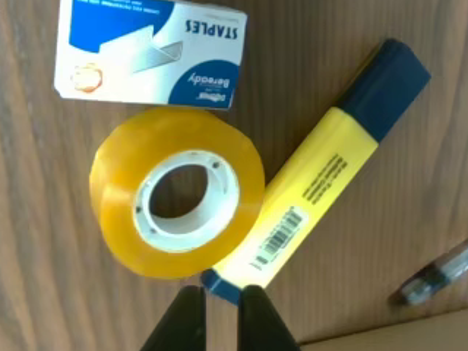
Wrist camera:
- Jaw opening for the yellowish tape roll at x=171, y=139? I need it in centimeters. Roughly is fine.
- Close to 6 centimeters.
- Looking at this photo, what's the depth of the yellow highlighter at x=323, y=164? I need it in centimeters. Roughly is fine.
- Somewhere near 17 centimeters.
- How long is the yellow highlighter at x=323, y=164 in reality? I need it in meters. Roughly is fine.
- Maybe 0.11 meters.
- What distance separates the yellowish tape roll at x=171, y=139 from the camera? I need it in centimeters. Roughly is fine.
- It's roughly 14 centimeters from the lens.
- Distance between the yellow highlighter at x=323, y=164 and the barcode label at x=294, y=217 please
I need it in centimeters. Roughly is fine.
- Just about 2 centimeters.
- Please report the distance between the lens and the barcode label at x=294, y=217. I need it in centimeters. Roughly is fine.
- Looks like 17 centimeters.
